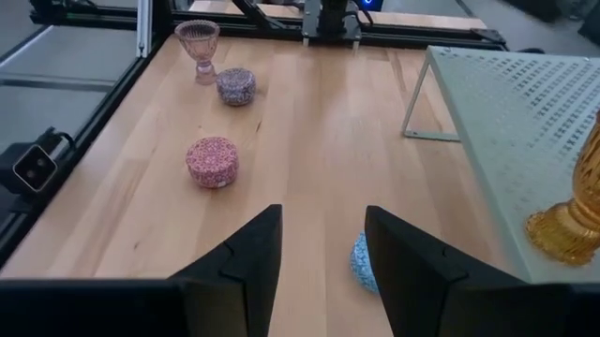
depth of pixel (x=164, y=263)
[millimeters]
317 mm
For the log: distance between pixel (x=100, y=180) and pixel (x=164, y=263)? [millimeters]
156 mm
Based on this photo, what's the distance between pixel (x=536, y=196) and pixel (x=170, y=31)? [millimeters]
698 mm
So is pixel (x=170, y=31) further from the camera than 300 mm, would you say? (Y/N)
Y
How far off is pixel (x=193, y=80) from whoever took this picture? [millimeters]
543 mm
